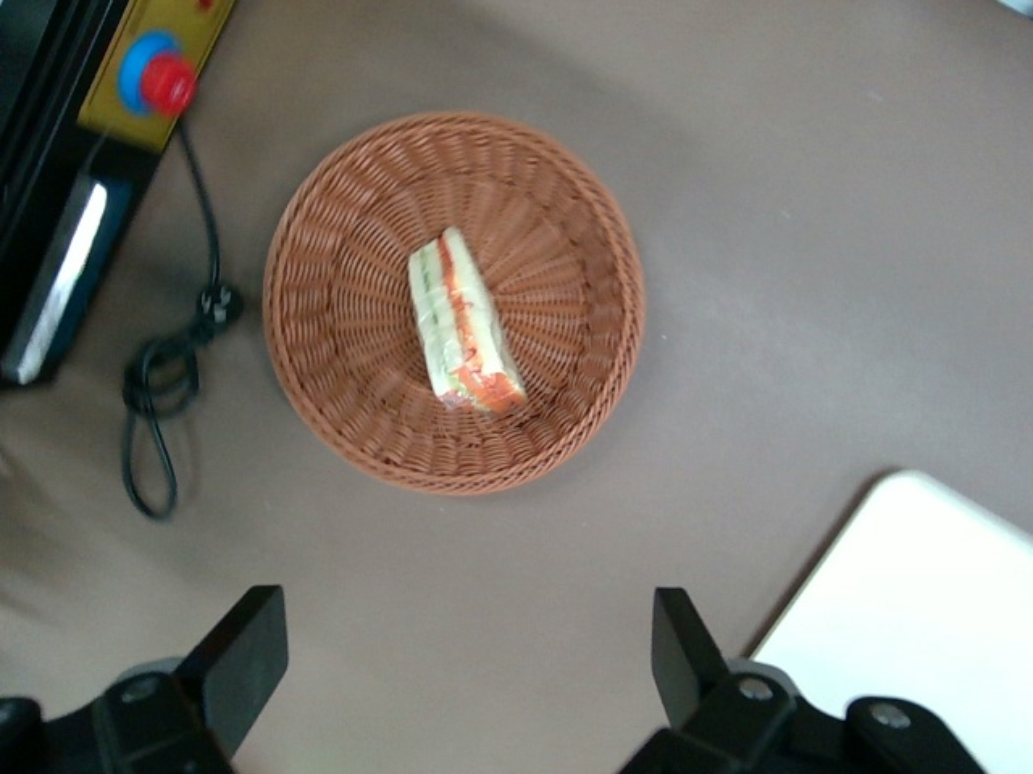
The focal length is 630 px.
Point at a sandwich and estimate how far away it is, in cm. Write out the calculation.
Position in the image: (465, 323)
Endpoints: (419, 340), (497, 312)
Apparent span = √((497 - 419)² + (340 - 312)²) = 83 px
Physical span ≈ 5.8 cm
Depth = focal length · physical span / apparent span = 630 · 5.8 / 83 = 44.0 cm
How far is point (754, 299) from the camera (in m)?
0.527
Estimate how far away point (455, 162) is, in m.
0.490
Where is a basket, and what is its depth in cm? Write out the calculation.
Position in the image: (339, 242)
Endpoints: (262, 303), (643, 303)
Apparent span = 643 - 262 = 381 px
Physical span ≈ 29.1 cm
Depth = focal length · physical span / apparent span = 630 · 29.1 / 381 = 48.1 cm
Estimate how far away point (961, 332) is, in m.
0.529
